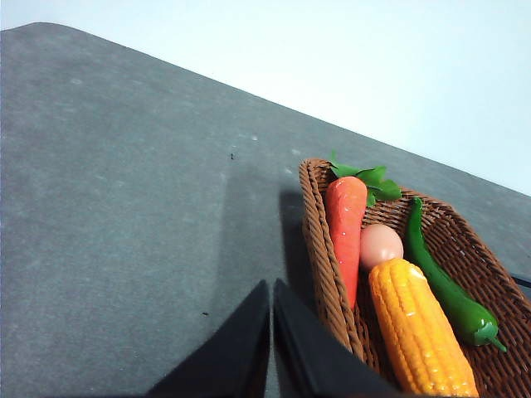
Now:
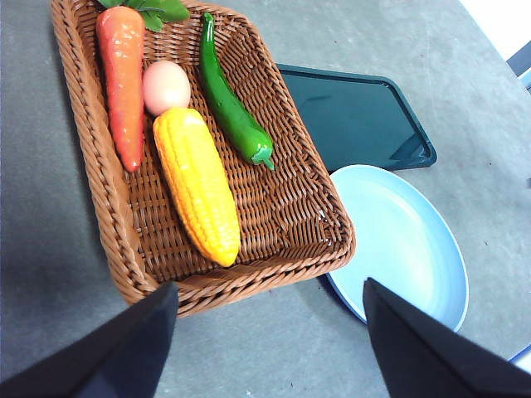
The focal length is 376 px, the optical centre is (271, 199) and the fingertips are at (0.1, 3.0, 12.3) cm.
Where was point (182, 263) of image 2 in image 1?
out of view
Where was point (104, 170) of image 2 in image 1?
[341, 287]
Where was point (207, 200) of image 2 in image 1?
[439, 354]
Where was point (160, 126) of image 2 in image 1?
[381, 272]
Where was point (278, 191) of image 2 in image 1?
[508, 386]
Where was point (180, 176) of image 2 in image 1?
[405, 322]
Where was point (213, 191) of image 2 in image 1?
[446, 346]
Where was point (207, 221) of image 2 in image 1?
[441, 381]
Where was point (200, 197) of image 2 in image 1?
[431, 350]
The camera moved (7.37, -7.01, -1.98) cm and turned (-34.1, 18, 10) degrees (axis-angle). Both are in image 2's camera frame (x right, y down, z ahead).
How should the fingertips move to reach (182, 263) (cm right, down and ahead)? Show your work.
Same point in image 1: out of view, so can't triangulate
Depth by eye ≈ 29.6 cm
Right of the camera = (x - centre x) · depth / focal length = (182 - 271) · 29.6 / 376 = -7.0 cm
Down from the camera = (y - centre y) · depth / focal length = (263 - 199) · 29.6 / 376 = 5.0 cm
Offset = (right, down, depth) - fingertips = (-7.0, 5.0, 29.6) - (0.1, 3.0, 12.3) = (-7.1, 2.0, 17.3) cm
Is that point where the fingertips would close? no
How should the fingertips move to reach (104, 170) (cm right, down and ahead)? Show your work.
Same point in image 1: (341, 287)
Lens distortion: small
Without the rotation = (341, 287) rotated by (34.1, -18, -10) degrees = (213, 51)
Disparity in y = 51 - 170 = -119 px
Pixels from centre = 51 - 199 = -148 px
Depth = (focal length · move down - pixels from centre · move ahead) / disparity = (376 · (-7.01) - (-148) · (-1.98)) / (-119) = (-2635.76 - 293.04) / (-119) = -2928.8 / (-119) = 24.6 cm
Right of the camera = (x - centre x) · depth / focal length = (104 - 271) · 24.6 / 376 = -10.9 cm
Down from the camera = (y - centre y) · depth / focal length = (170 - 199) · 24.6 / 376 = -1.9 cm
Offset = (right, down, depth) - fingertips = (-10.9, -1.9, 24.6) - (0.1, 3.0, 12.3) = (-11.0, -4.9, 12.3) cm
Is that point where the fingertips would close? no
